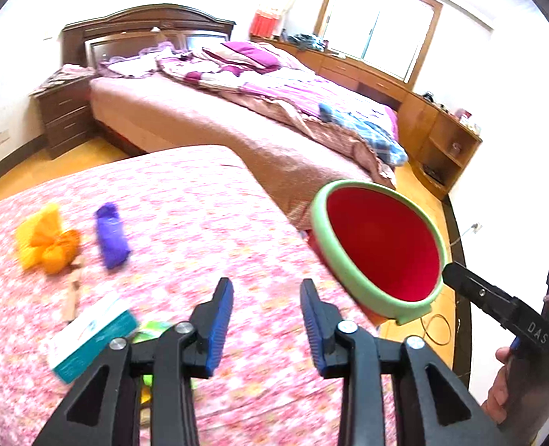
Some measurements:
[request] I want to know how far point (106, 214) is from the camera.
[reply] ~20.4 cm
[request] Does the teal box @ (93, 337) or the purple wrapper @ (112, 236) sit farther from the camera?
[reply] the purple wrapper
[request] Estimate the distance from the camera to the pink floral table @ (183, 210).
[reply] ~27.3 cm
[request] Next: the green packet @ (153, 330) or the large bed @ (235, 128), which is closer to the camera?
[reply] the green packet
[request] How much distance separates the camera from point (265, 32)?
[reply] ~246.3 cm
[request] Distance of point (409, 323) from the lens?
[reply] ~86.8 cm
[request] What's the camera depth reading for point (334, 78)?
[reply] ~246.0 cm
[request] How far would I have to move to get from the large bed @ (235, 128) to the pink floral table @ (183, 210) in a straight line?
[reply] ~57.4 cm
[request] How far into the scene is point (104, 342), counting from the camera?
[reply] ~11.6 cm
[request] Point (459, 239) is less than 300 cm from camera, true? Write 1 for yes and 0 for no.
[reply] 1
